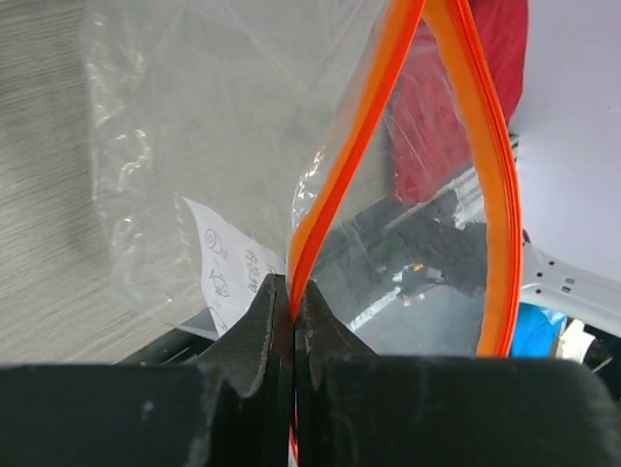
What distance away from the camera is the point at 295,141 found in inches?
17.37

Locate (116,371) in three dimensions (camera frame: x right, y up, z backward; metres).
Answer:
(-0.014, -0.010, -0.034)

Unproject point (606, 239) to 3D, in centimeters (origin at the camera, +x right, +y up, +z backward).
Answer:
(50.2, -1.1, -78.4)

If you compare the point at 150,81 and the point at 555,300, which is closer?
the point at 150,81

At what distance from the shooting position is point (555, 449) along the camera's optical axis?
31mm

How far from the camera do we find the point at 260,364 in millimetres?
77

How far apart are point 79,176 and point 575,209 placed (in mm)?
786

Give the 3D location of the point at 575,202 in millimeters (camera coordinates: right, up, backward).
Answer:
(455, 54, -792)

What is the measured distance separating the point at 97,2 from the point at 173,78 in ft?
0.230

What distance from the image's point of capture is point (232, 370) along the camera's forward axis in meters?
0.074

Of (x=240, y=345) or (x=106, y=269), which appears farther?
(x=106, y=269)

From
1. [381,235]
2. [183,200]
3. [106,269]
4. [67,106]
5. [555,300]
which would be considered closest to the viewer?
[67,106]

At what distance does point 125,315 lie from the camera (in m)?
0.377

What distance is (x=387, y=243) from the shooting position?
601 millimetres

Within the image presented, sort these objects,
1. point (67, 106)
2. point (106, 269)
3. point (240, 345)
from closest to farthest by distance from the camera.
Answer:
point (240, 345) < point (67, 106) < point (106, 269)

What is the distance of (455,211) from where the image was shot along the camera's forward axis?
26.56 inches

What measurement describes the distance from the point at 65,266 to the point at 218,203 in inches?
5.21

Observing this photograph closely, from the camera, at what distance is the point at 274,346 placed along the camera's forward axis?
3.43 inches

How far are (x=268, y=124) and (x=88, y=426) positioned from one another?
15.68 inches

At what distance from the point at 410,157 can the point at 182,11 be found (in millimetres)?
331

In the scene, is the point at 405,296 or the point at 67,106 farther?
the point at 405,296

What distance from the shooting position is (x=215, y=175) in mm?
392
